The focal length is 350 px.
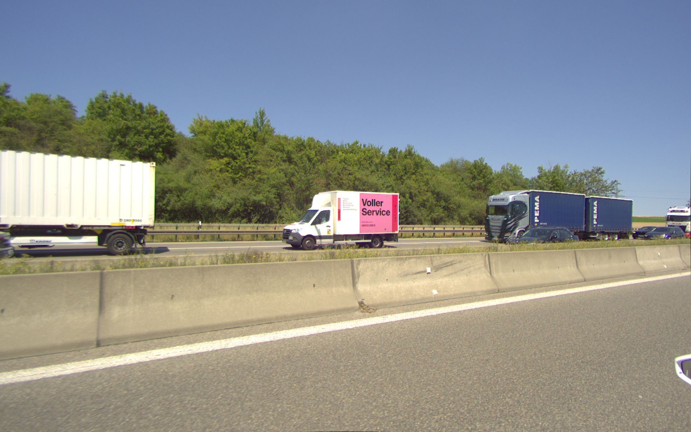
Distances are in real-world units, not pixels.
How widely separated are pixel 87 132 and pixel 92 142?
2408 mm

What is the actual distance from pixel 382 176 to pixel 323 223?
2980cm

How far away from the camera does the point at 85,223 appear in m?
16.0

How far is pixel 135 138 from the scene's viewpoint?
37.4 meters

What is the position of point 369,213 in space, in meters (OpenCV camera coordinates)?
(1.25, -0.28, 20.47)

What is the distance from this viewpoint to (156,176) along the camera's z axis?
602 inches

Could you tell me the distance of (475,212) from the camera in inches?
2044

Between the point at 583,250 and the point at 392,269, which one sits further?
the point at 583,250

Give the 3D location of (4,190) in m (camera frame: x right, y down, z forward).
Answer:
(-12.43, -0.97, 12.83)

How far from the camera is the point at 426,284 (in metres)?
6.74

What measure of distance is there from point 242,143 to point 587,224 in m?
36.3

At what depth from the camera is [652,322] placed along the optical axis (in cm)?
536

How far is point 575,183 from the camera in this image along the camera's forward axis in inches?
2536

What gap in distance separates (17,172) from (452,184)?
183 ft

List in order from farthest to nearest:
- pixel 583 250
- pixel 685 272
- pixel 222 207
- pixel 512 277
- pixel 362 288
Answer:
1. pixel 222 207
2. pixel 685 272
3. pixel 583 250
4. pixel 512 277
5. pixel 362 288

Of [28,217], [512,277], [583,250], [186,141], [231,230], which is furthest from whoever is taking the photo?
[186,141]

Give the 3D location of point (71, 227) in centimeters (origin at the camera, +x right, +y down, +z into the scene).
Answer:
(-1115, 33, 1430)

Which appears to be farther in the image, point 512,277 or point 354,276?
point 512,277

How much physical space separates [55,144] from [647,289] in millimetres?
44775

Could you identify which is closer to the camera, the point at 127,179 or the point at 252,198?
the point at 127,179

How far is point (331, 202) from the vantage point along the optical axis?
19712mm

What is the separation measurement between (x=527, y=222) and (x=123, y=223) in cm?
2680

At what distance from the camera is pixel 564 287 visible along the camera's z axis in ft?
26.2
